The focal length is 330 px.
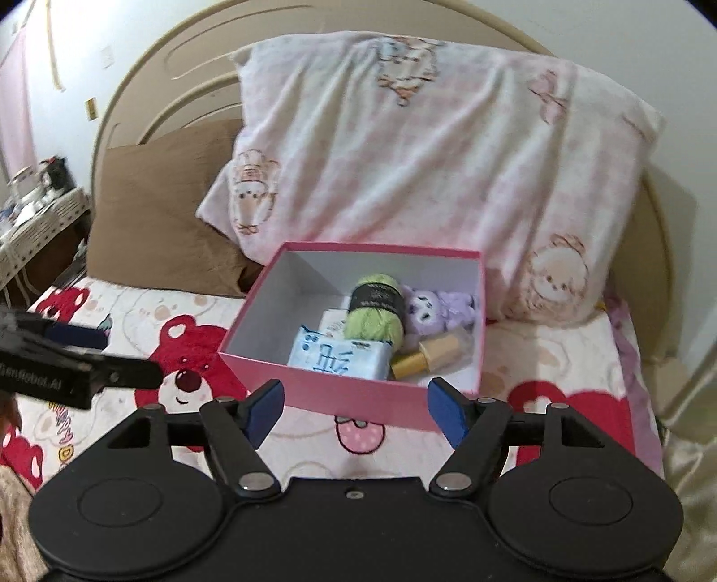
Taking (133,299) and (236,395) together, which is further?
(133,299)

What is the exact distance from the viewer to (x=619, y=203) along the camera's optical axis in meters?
0.318

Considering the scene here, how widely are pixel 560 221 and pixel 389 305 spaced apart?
25.2cm

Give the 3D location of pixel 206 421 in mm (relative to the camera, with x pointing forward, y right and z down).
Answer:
(81, -40, 31)

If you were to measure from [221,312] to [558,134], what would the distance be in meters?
0.577

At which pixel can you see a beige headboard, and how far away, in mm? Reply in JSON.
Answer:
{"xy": [157, 80], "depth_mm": 553}

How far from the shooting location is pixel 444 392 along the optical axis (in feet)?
0.371

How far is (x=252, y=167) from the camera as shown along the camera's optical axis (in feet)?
1.513

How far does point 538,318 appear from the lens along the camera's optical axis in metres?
0.424

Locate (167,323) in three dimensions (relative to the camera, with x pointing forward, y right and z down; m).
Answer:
(0.549, -0.346, 0.029)

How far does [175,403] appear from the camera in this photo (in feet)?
1.402

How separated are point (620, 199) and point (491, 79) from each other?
0.228 metres

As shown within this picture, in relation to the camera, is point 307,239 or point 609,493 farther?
point 307,239

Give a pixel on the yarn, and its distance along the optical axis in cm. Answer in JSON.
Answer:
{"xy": [376, 313], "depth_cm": 40.3}

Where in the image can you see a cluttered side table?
(39, 217)

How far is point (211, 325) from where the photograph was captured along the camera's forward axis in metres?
0.530

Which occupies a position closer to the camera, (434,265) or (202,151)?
(434,265)

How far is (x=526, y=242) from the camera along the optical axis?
0.389 metres

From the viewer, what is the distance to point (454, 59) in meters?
0.333

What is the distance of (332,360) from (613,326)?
409 mm
